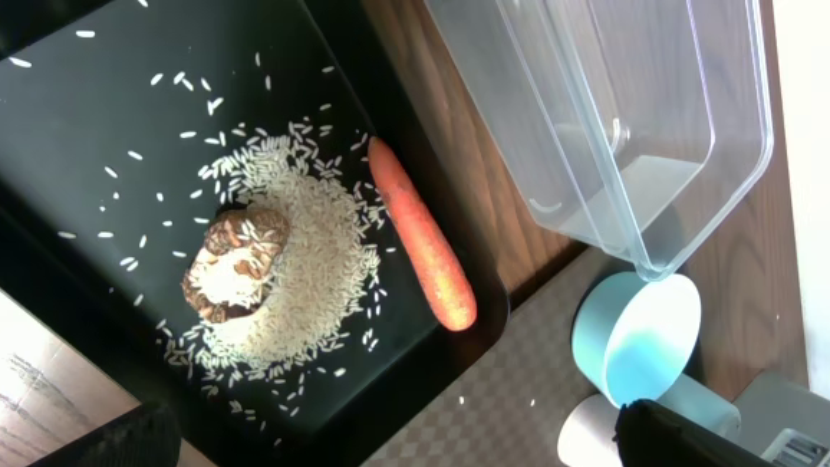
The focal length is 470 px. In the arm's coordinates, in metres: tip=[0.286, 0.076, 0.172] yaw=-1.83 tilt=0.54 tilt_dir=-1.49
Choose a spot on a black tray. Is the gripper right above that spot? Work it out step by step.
Black tray: pixel (48, 121)
Spot straight below the gripper: (241, 247)
Error right in the image ≈ -0.070 m
Error up in the image ≈ 0.059 m
Image right, in the arm's axes = (cos(yaw), sin(yaw)) = (cos(-1.83), sin(-1.83)) = (-0.256, -0.967)
Image up, in the arm's axes = (-sin(yaw), cos(yaw)) = (0.967, -0.256)
Move = error right · image right + error up · image up = -0.070 · (-0.256, -0.967) + 0.059 · (0.967, -0.256) = (0.075, 0.053) m
New position = tip + move = (0.286, 0.076) + (0.075, 0.053) = (0.361, 0.129) m
Distance to move = √(0.075² + 0.053²) = 0.092 m
Lined up (within 0.02 m)? 0.092 ≥ 0.02, so no
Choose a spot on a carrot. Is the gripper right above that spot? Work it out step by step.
Carrot: pixel (437, 267)
Spot straight below the gripper: (241, 247)
Error right in the image ≈ 0.114 m
Error up in the image ≈ -0.026 m
Image right, in the arm's axes = (cos(yaw), sin(yaw)) = (cos(-1.83), sin(-1.83)) = (-0.256, -0.967)
Image up, in the arm's axes = (-sin(yaw), cos(yaw)) = (0.967, -0.256)
Move = error right · image right + error up · image up = 0.114 · (-0.256, -0.967) + (-0.026) · (0.967, -0.256) = (-0.054, -0.104) m
New position = tip + move = (0.286, 0.076) + (-0.054, -0.104) = (0.232, -0.028) m
Distance to move = √((-0.054)² + (-0.104)²) = 0.117 m
Lined up (within 0.02 m)? 0.117 ≥ 0.02, so no
